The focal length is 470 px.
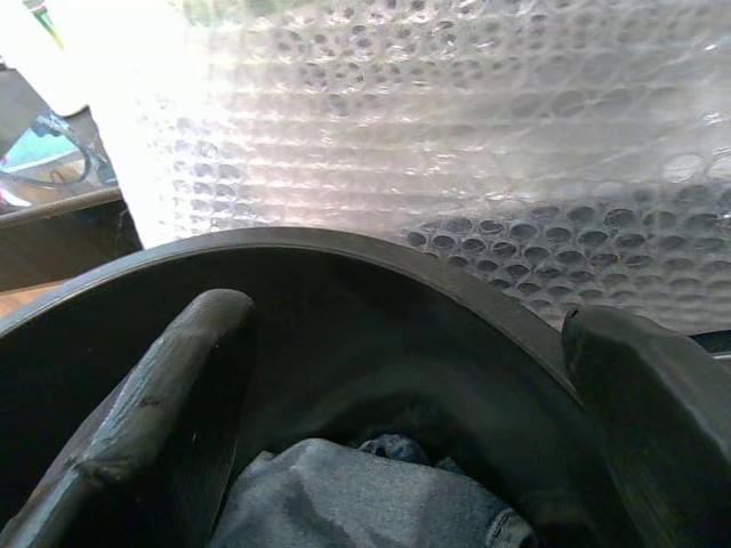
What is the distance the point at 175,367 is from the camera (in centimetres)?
6.6

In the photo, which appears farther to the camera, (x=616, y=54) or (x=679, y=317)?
(x=679, y=317)

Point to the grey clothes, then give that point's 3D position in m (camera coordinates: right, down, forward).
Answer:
[342,502], at (-0.016, 0.132, 0.266)

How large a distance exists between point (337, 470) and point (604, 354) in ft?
0.729

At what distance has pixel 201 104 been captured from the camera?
148mm

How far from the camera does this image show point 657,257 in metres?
0.155

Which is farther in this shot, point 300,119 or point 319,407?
point 319,407

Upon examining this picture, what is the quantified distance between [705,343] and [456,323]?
4.38 inches

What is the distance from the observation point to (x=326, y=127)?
0.487ft

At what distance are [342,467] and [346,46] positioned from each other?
22.6 centimetres

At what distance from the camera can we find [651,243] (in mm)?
151

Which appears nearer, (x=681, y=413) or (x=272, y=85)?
(x=681, y=413)

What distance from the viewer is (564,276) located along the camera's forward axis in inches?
6.74

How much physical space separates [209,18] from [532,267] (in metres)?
0.134

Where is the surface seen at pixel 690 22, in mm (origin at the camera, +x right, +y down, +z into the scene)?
(73, -58, 104)

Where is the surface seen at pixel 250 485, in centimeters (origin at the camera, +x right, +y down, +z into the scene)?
(-7.3, 13.0, 28.4)

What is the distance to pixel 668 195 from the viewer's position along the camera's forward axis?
0.136m

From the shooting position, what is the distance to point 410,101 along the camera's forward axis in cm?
13.5
